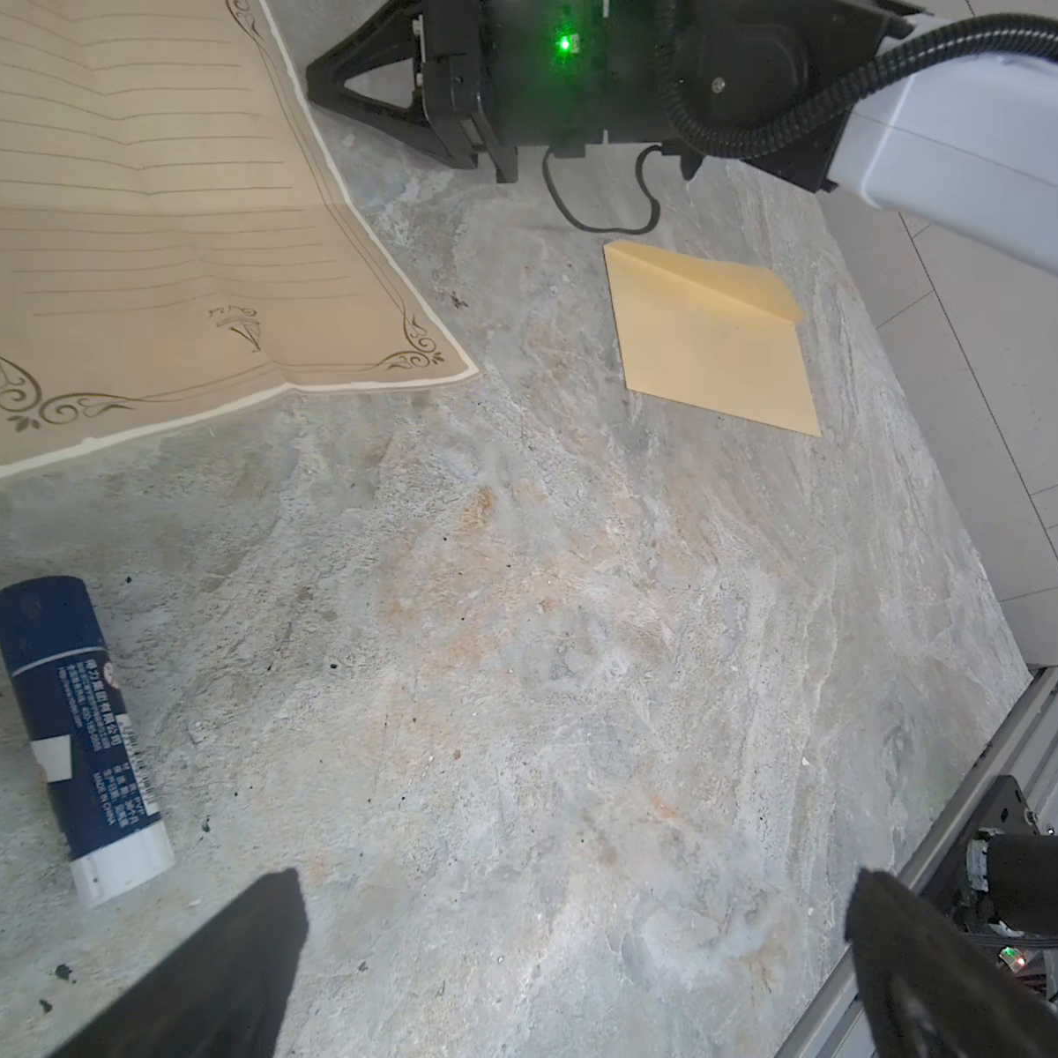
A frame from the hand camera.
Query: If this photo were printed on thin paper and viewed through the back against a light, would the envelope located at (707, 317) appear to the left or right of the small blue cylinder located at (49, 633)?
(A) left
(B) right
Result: A
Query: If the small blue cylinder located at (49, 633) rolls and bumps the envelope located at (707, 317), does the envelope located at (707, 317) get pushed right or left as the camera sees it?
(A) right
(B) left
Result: A
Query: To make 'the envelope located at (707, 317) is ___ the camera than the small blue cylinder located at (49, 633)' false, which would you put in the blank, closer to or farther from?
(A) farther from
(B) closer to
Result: B
